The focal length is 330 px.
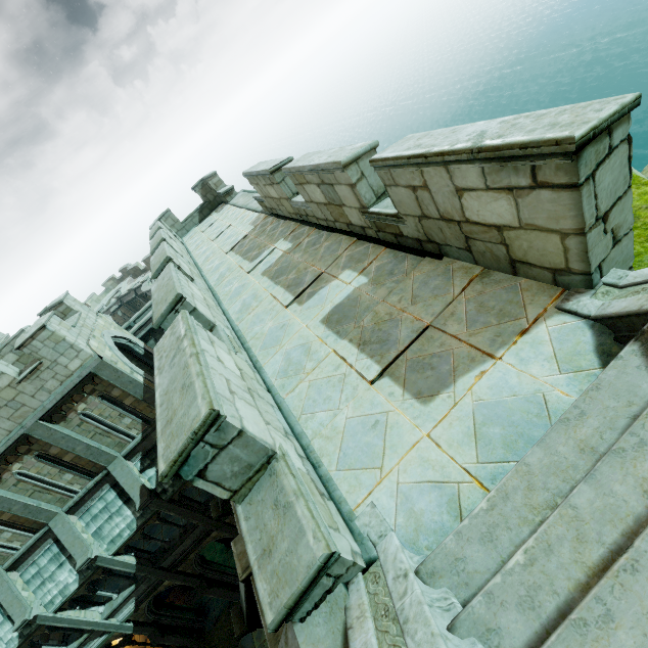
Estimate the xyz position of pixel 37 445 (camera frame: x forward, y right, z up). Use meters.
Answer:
(12.57, -11.03, -4.65)

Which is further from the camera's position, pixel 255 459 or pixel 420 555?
pixel 255 459

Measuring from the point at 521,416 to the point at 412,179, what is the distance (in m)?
2.48

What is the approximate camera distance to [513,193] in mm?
2598

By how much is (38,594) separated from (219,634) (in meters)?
9.33

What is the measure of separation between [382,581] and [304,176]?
5634mm

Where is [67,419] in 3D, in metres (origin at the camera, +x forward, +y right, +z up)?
(12.74, -9.98, -3.72)

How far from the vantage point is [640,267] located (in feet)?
10.1

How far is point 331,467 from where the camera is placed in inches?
122

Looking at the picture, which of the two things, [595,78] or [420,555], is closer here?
[420,555]

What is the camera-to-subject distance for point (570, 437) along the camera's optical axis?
6.76 ft

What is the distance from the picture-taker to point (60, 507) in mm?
13850

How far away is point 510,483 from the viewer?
209cm

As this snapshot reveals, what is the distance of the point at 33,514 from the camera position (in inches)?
519

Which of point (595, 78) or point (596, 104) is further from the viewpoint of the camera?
point (595, 78)

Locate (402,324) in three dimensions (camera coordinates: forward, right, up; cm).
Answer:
(378, 90, 0)

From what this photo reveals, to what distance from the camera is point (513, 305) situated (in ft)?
10.3

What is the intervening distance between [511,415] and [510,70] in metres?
106

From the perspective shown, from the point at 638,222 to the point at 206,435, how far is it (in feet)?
15.7

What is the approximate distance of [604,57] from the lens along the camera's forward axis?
201ft

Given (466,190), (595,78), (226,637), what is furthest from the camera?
(595,78)

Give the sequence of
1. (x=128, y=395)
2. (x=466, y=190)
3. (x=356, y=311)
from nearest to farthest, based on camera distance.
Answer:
(x=466, y=190) → (x=356, y=311) → (x=128, y=395)

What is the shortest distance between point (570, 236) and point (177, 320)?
4055mm
